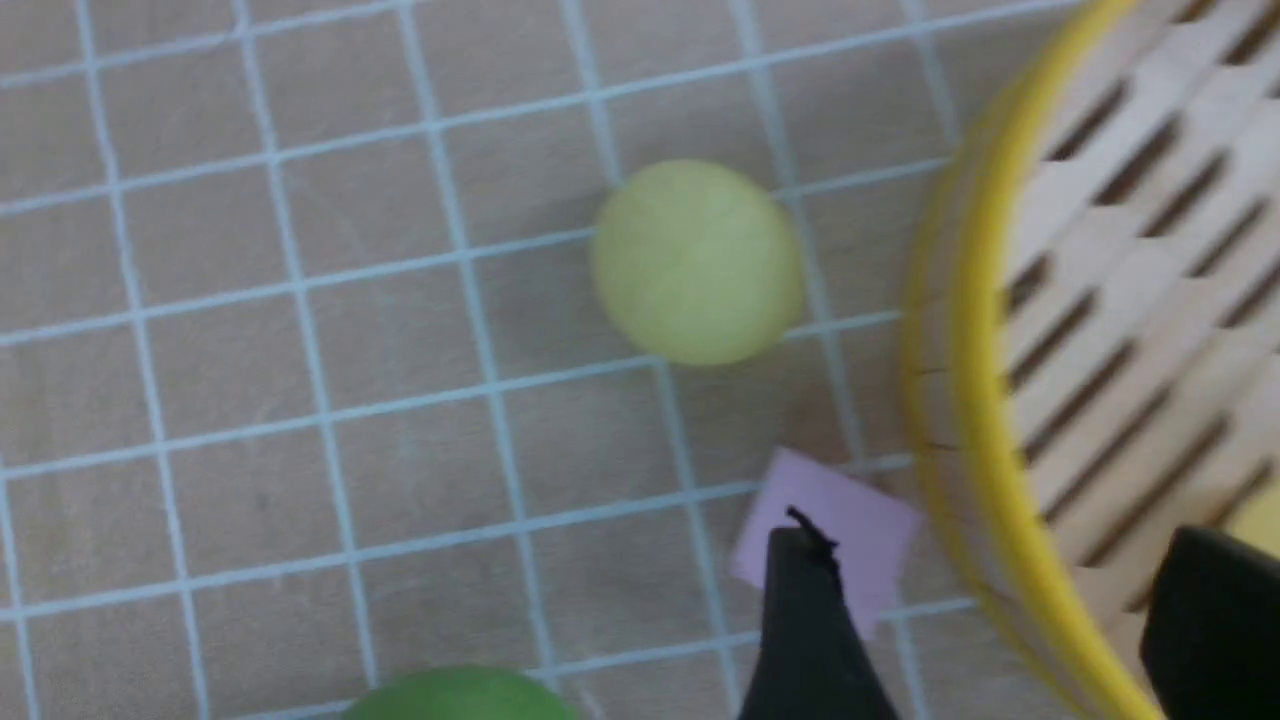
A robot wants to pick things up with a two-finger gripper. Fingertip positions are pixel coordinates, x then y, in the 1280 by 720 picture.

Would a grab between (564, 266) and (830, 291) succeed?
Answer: Yes

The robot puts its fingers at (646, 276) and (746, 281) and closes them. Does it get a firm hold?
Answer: No

